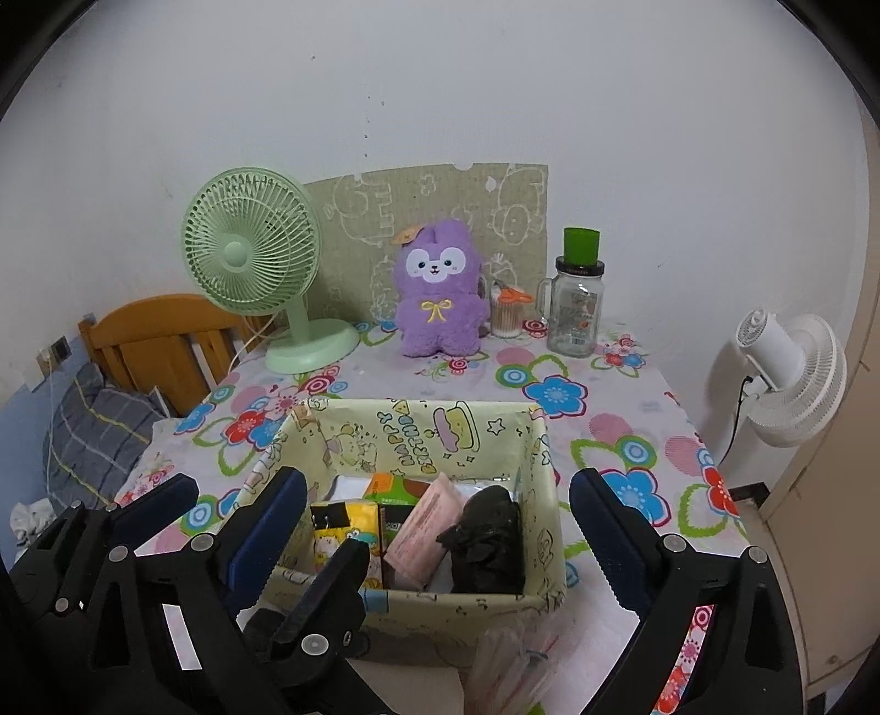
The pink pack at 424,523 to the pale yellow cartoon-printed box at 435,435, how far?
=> roughly 6.9 cm
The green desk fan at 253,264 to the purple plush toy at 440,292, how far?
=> roughly 26.3 cm
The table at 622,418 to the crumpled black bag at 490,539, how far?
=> roughly 24.7 cm
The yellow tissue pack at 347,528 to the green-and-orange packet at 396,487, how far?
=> roughly 6.8 cm
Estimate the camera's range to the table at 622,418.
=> roughly 35.7 cm
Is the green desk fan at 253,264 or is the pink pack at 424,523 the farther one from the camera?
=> the green desk fan
